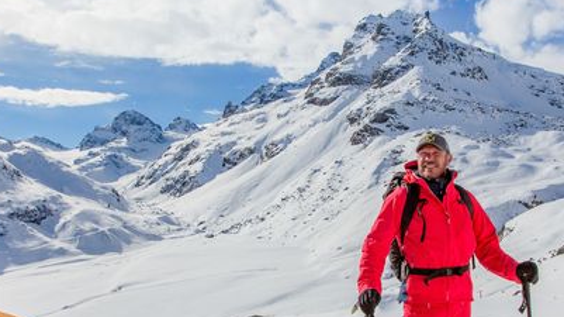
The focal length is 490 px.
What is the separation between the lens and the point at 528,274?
14.7 ft

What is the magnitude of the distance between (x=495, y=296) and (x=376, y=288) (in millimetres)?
18514

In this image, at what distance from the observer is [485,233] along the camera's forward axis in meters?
4.75

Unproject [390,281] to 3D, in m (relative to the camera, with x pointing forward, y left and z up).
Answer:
(33.36, -7.50, -8.55)

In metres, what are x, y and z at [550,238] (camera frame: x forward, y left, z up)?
(38.15, -21.14, -6.42)

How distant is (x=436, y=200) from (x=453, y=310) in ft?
3.27

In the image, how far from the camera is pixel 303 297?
35891 mm

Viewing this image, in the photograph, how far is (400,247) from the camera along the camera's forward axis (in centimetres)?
434

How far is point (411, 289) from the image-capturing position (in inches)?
167

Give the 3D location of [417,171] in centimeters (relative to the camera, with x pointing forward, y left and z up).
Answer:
(454, -126, -13)

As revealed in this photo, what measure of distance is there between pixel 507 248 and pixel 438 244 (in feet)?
129

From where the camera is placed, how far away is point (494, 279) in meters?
31.3

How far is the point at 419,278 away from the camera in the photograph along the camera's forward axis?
166 inches

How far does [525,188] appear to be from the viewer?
7095 cm

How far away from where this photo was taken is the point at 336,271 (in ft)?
150
